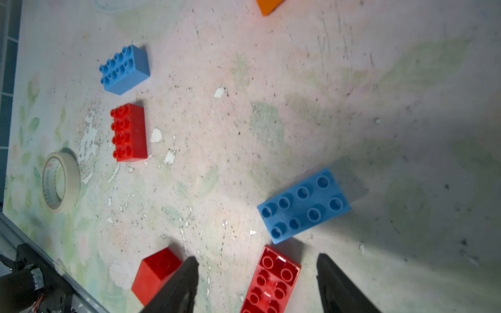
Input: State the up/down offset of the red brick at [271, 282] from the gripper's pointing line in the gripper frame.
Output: 5.5cm down
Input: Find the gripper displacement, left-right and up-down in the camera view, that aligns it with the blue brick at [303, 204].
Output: 3.7cm to the right, then 0.2cm up
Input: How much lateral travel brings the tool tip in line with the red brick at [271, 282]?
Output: 1.4cm to the right
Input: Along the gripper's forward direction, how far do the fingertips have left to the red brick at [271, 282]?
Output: 2.4cm
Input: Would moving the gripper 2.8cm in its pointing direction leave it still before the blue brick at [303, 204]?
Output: yes
